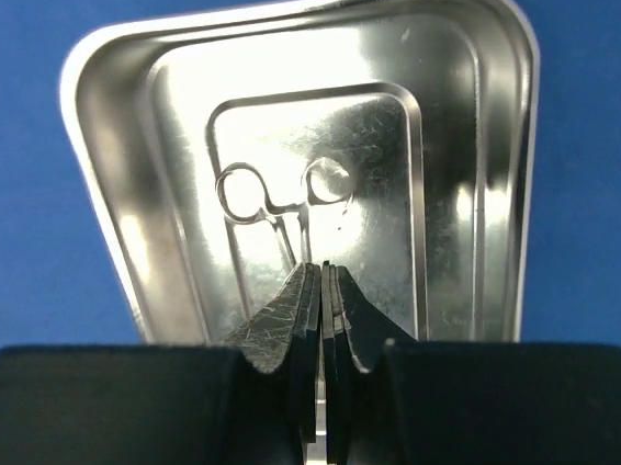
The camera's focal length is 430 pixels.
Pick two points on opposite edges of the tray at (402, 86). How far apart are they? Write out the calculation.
Physical size ≈ 16.4 cm
Opposite edges: (80, 163), (531, 158)
Size in pixels = √((531 − 80)² + (163 − 158)²) = 451 px
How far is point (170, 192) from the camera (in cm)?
20.5
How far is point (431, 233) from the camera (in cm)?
20.0
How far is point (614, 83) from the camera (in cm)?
16.7
